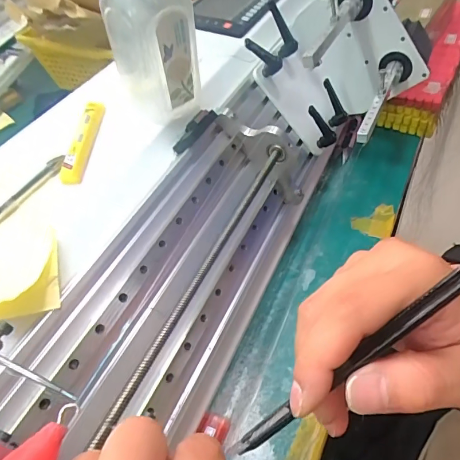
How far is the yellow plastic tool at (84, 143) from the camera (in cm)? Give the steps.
Opposite edges: (96, 102), (67, 185)
Actual span across the line of sight: about 7.3 cm
Apparent span = sqrt((96 - 67)^2 + (185 - 102)^2) = 88 px
Focal length: about 410 px
Depth = focal length * actual span / apparent span = 410 * 7.3 / 88 = 34.0 cm
